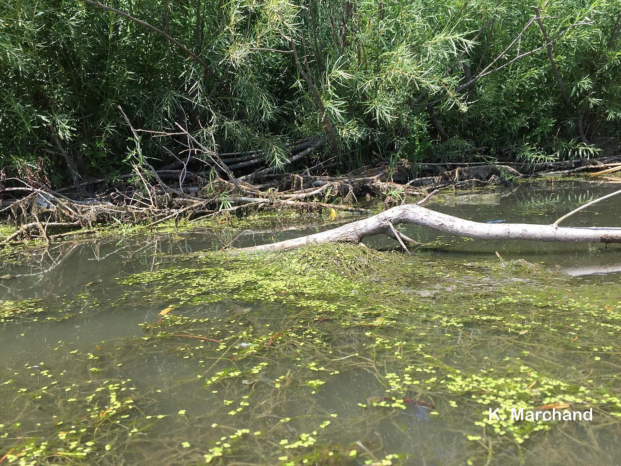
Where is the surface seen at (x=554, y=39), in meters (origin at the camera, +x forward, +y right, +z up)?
(6.30, 2.92, 2.32)

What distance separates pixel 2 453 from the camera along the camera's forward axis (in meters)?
1.46

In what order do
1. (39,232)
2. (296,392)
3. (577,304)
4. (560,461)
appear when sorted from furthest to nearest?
1. (39,232)
2. (577,304)
3. (296,392)
4. (560,461)

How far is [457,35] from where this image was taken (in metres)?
5.24

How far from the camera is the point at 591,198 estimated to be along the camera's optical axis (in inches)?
210

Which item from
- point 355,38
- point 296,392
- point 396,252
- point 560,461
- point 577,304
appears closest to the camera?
point 560,461

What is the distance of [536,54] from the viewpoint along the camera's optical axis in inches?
272

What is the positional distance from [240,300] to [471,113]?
5205mm

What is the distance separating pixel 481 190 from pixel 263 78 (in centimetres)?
283

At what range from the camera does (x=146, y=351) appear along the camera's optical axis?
2.05m

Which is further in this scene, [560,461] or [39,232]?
[39,232]

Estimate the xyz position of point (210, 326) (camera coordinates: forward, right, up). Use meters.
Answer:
(2.26, -0.43, -0.40)

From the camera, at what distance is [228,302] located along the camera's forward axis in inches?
101

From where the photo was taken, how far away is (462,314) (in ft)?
7.29

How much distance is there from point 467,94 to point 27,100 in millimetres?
4865

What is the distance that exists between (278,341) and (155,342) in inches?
19.8

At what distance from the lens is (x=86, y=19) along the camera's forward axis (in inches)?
194

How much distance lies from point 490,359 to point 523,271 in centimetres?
114

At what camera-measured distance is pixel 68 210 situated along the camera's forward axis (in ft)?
15.9

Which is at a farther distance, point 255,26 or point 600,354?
point 255,26

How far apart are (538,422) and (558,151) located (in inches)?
264

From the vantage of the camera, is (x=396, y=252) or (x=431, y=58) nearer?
(x=396, y=252)

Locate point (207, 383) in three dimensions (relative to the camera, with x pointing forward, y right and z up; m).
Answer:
(1.77, -0.35, -0.51)
